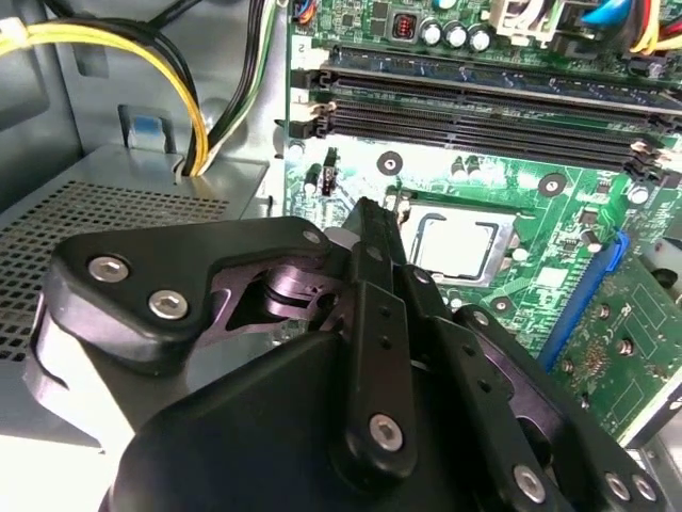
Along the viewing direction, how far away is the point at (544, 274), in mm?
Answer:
223 mm
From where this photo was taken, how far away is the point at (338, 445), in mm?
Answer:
63 mm
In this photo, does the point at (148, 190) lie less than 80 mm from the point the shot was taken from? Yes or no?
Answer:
no
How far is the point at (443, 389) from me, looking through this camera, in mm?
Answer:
87 mm
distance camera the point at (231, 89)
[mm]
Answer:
192 mm
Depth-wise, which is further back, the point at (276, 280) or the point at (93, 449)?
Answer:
the point at (276, 280)
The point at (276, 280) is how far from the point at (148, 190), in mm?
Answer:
103 mm
